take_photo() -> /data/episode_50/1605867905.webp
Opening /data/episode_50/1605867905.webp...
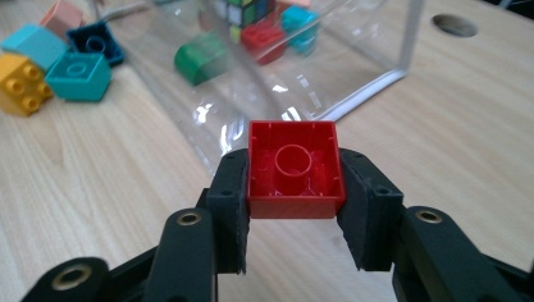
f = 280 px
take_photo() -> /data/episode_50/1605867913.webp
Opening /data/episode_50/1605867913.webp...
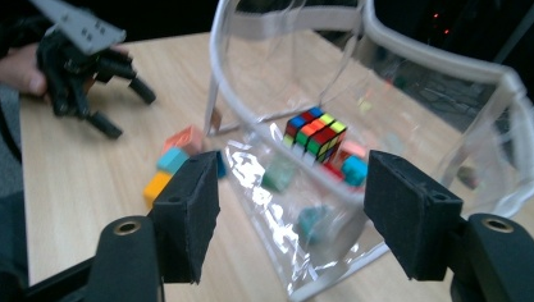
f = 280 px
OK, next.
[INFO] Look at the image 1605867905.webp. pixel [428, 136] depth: 0.213 meters
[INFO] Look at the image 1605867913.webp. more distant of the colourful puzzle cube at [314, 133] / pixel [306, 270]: The colourful puzzle cube at [314, 133]
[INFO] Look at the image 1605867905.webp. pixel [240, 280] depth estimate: 0.147 meters
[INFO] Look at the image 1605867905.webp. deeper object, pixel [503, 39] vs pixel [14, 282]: Pixel [503, 39]
